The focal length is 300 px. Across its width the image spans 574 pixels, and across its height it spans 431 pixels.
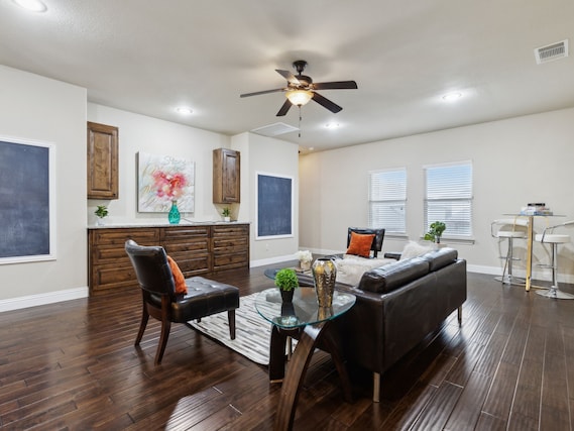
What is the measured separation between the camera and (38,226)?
384cm

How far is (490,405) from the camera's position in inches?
71.1

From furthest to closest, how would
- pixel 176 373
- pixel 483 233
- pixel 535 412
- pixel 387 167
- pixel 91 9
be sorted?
pixel 387 167 > pixel 483 233 > pixel 91 9 > pixel 176 373 > pixel 535 412

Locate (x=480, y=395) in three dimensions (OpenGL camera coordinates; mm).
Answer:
(1258, -1165, -1910)

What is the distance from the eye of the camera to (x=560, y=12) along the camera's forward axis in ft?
8.28

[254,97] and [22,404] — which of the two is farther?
[254,97]

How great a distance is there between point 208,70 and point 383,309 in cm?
339

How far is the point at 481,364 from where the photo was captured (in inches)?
90.2

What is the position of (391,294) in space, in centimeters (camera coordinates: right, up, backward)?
(68, -51, -190)

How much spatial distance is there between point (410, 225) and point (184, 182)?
4974 millimetres

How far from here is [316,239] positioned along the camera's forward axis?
8397 millimetres

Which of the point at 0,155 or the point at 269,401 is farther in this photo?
the point at 0,155

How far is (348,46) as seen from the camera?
10.2 ft

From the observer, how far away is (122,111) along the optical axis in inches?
203

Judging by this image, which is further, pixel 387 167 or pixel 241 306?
pixel 387 167

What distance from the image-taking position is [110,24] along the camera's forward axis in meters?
2.79

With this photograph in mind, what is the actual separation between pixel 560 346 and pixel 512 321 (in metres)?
0.61

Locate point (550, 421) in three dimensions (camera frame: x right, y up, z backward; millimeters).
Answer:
(1491, -1164, -1660)

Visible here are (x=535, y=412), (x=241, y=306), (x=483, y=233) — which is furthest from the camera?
(x=483, y=233)

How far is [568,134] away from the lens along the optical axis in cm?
488

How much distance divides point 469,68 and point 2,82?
221 inches

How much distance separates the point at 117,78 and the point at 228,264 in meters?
3.64

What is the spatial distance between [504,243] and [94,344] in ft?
21.3
